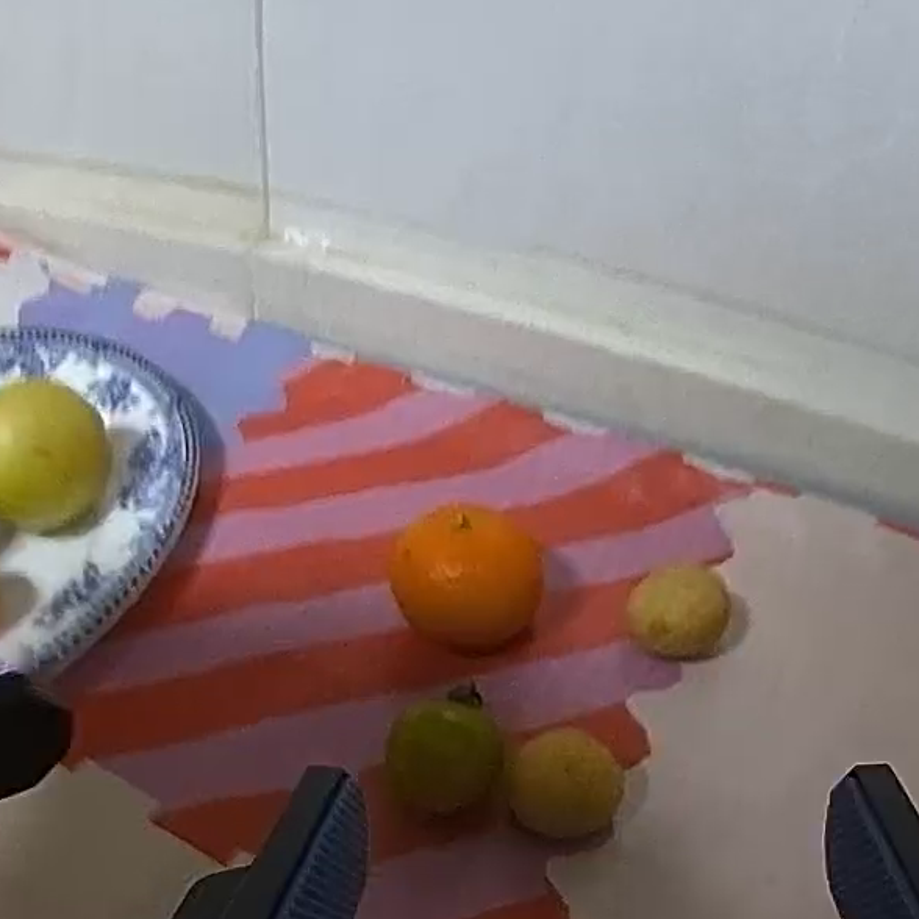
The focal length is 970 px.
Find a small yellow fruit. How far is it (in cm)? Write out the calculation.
Pixel: (674, 611)
Edges: (624, 613), (735, 613)
Size in the image = 735 − 624 = 111 px
Real size ≈ 3.1 cm
Distance from the camera = focal length × real size / size in the image = 970 × 3.1 / 111 = 27.1 cm
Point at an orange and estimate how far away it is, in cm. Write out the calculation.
Pixel: (468, 572)
Edges: (388, 580), (546, 580)
Size in the image = 546 − 388 = 158 px
Real size ≈ 4.3 cm
Distance from the camera = focal length × real size / size in the image = 970 × 4.3 / 158 = 26.4 cm
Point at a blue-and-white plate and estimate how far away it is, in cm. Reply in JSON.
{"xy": [116, 572], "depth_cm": 25.8}
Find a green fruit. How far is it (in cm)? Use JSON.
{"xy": [439, 757], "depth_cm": 21.6}
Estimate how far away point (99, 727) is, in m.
0.23
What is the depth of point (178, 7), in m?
0.31
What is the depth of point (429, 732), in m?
0.22
